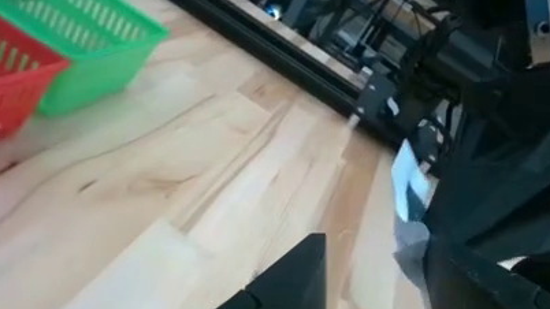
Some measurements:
Compute the depth of point [543, 171] in camera coordinates. A rough figure will do.
Answer: Roughly 13 centimetres from the viewpoint.
Compute the depth of point [118, 218] in camera coordinates. A rough figure will do.
Answer: Roughly 28 centimetres from the viewpoint.
Compute the depth of point [125, 250] in camera coordinates. A rough figure will do.
Answer: Roughly 26 centimetres from the viewpoint.
Compute the depth of point [531, 259] in camera coordinates. A rough figure will do.
Answer: Roughly 17 centimetres from the viewpoint.
Compute the depth of point [324, 41] in camera coordinates. A rough figure will do.
Answer: Roughly 276 centimetres from the viewpoint.
Compute the depth of point [542, 156] in camera coordinates. A rough figure will do.
Answer: Roughly 13 centimetres from the viewpoint.
What distance is point [512, 192] from the camera at? A rough figure will do.
Answer: Roughly 13 centimetres from the viewpoint.
